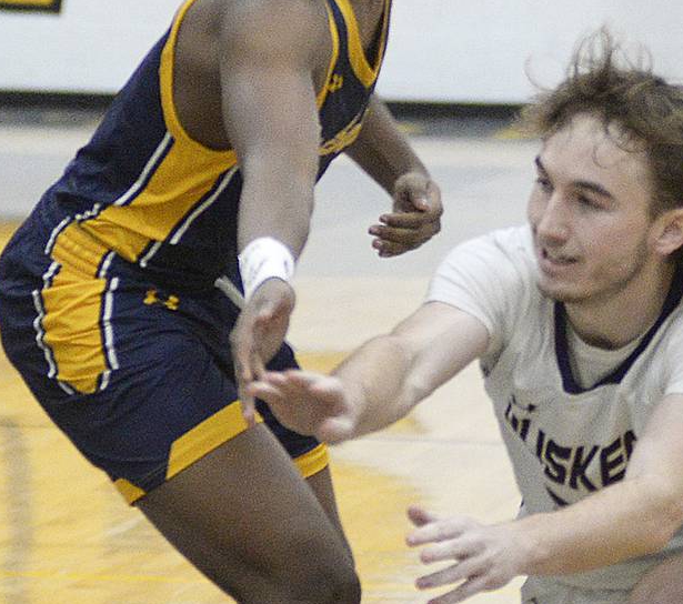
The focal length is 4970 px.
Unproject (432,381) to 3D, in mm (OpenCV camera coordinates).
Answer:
(117, 102, 6374)

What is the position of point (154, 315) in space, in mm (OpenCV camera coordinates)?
(-259, 19, 6896)

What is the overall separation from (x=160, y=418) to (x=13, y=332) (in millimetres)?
401

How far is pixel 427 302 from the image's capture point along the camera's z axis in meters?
6.68

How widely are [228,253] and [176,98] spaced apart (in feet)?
1.33

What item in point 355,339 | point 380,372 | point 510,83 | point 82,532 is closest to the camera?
point 380,372

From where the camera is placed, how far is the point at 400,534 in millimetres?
12179

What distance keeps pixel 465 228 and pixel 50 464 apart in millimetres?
7704

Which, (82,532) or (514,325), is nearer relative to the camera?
(514,325)

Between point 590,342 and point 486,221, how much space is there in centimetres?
1502

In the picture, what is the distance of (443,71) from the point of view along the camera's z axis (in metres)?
28.7

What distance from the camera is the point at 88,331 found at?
6849 mm

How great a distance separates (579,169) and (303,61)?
391mm

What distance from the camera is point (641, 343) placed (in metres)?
6.60

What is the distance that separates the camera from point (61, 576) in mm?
11416

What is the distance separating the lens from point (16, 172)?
83.3 ft

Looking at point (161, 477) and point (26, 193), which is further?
point (26, 193)

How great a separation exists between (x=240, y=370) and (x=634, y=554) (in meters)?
0.57

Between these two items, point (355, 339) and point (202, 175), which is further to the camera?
point (355, 339)

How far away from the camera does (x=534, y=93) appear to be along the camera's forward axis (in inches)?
267

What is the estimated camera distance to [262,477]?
263 inches

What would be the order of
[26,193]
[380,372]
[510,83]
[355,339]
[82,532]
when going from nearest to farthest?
[380,372] → [82,532] → [355,339] → [26,193] → [510,83]

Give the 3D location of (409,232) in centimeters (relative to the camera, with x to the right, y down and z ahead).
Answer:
(10, -11, 753)
